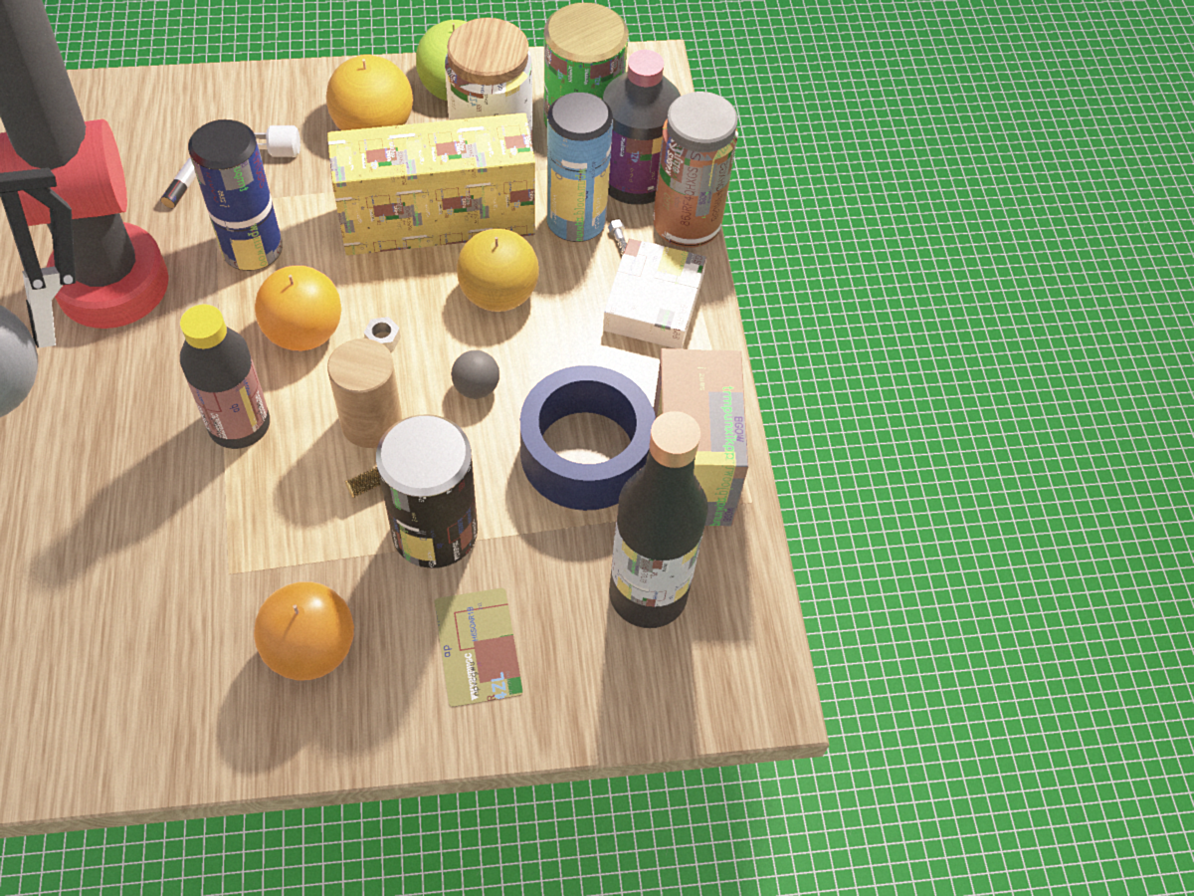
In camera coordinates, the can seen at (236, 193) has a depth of 1.054m.
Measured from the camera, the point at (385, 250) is 1.155m away.
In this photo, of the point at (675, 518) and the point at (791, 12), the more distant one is the point at (791, 12).
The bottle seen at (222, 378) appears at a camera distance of 0.968m.
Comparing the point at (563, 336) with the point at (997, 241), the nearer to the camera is the point at (563, 336).
